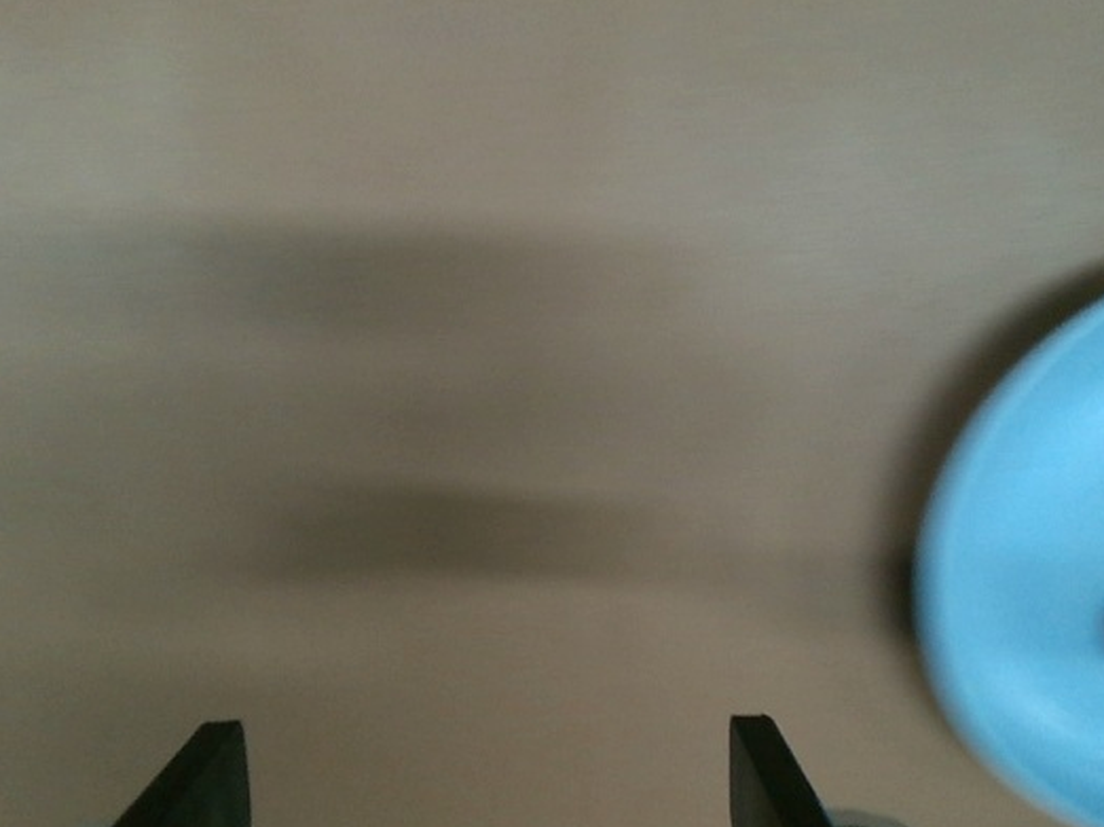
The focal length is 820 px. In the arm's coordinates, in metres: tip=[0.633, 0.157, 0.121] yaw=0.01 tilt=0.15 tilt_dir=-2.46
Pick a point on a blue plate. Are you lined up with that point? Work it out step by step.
Blue plate: pixel (1073, 506)
Where the gripper would land: (549, 529)
Offset right in the image ~ 0.169 m
Offset up in the image ~ 0.014 m
Image right, in the arm's axes = (cos(yaw), sin(yaw)) = (cos(0.01), sin(0.01)) = (1.000, 0.010)
Image up, in the arm's axes = (-sin(yaw), cos(yaw)) = (-0.010, 1.000)
Move = offset right * image right + offset up * image up = 0.169 * (1.000, 0.010) + 0.014 * (-0.010, 1.000) = (0.169, 0.016) m
New position = tip + move = (0.633, 0.157) + (0.169, 0.016) = (0.802, 0.173) m
Distance to move = sqrt(0.169**2 + 0.016**2) = 0.170 m
Lined up (within 0.02 m)? 0.170 >= 0.02, so no
